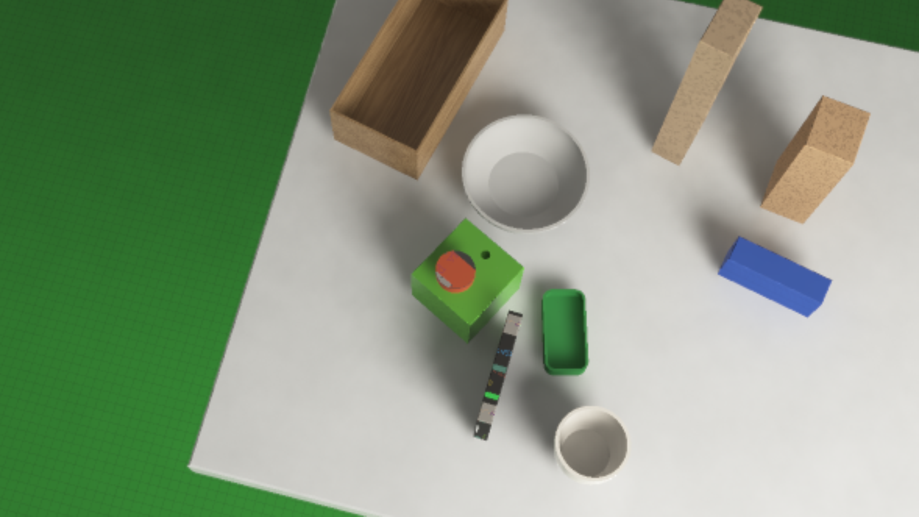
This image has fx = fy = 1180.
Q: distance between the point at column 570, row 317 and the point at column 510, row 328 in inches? 3.5 inches
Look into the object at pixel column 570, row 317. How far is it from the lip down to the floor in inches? 0.5 inches
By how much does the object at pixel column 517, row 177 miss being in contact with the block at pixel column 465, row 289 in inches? 0.7 inches
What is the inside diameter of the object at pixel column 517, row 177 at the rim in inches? 3.9 inches
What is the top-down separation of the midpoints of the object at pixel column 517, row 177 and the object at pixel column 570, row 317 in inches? 5.2 inches
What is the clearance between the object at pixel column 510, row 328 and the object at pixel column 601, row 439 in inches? 1.9 inches
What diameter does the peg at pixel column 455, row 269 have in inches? 1.2 inches
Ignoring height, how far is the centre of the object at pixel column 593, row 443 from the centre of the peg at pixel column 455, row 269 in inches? 6.5 inches
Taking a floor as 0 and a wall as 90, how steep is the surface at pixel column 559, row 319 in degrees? 0°
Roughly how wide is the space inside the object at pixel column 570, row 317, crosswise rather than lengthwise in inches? 1.2 inches
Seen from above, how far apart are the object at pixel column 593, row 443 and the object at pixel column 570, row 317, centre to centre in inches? 3.8 inches
